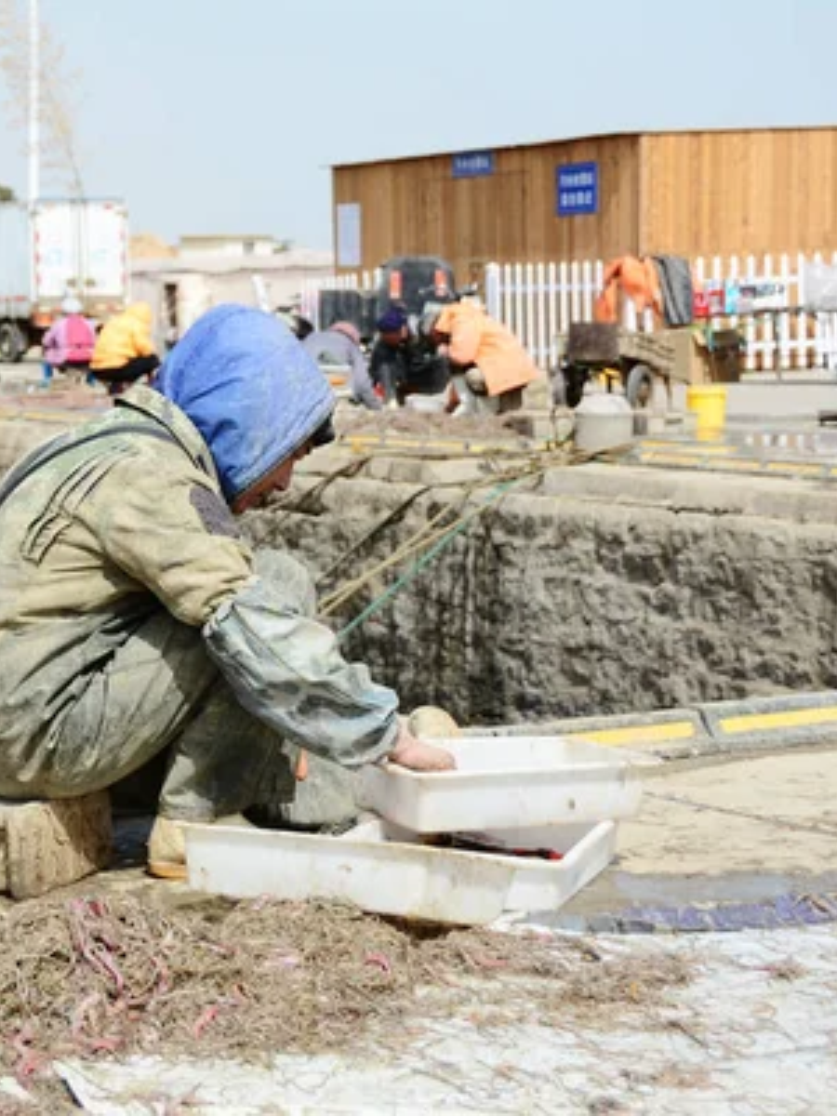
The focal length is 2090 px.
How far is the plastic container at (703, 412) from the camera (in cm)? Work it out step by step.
Opposite edges: (706, 385), (706, 440)
Actual span ~ 31.4 cm
Span in pixels = 440 - 385 = 55 px
Depth = focal length * actual span / span in pixels = 2090 * 31.4 / 55 = 1193.2 cm
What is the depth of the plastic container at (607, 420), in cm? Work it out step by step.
Opposite edges: (572, 423), (634, 423)
Actual span ~ 29.3 cm
Span in pixels = 634 - 572 = 62 px
Depth = focal length * actual span / span in pixels = 2090 * 29.3 / 62 = 987.7 cm
